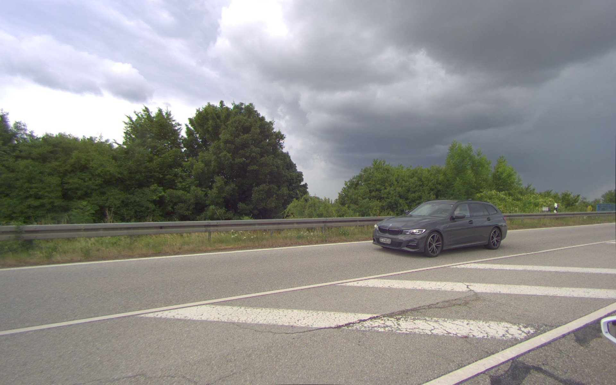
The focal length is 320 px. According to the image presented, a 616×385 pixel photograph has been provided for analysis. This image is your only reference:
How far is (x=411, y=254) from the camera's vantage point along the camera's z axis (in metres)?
8.06

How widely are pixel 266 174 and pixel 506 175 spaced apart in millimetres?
19959

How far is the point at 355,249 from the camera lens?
339 inches

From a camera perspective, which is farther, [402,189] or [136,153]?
[402,189]

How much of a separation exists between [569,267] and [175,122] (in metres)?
23.0

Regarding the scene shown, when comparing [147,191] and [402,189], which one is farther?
[402,189]

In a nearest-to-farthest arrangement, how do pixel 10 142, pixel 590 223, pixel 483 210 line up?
pixel 483 210 → pixel 10 142 → pixel 590 223

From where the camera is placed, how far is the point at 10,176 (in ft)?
49.1

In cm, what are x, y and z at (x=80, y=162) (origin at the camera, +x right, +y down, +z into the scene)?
(-1199, -163, 1647)

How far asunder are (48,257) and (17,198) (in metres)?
10.4

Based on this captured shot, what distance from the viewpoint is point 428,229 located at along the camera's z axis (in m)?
9.02

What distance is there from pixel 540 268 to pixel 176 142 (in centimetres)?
2212

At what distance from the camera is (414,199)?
1998 centimetres

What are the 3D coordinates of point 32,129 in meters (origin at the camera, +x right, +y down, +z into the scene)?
(-16.06, -3.61, 18.25)

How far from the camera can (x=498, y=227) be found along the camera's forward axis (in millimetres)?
9761

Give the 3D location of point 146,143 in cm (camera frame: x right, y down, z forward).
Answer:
(-1084, -327, 2087)

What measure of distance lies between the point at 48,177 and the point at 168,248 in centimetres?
1090

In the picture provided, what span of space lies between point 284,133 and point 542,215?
17977mm

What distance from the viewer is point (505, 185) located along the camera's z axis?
2724 centimetres

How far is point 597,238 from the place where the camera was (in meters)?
11.7

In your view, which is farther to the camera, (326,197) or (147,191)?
(147,191)

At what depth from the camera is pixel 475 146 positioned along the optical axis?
66.6 ft

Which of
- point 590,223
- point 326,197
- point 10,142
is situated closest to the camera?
point 326,197
